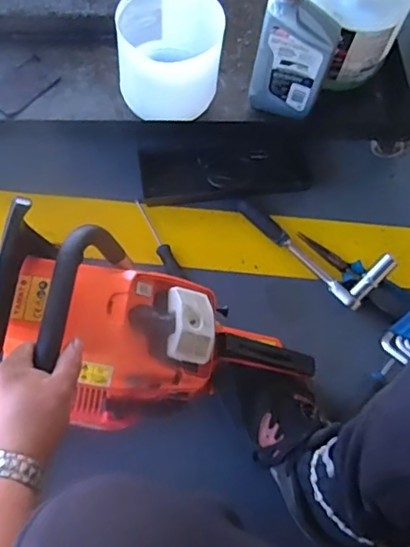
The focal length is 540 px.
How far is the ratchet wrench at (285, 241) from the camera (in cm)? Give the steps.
Opposite edges: (240, 200), (359, 307)
True span across the line of sight ~ 24.5 cm
Apparent span = sqrt((359 - 240)**2 + (307 - 200)**2) = 160 px
Depth = focal length * true span / apparent span = 540 * 24.5 / 160 = 82.7 cm
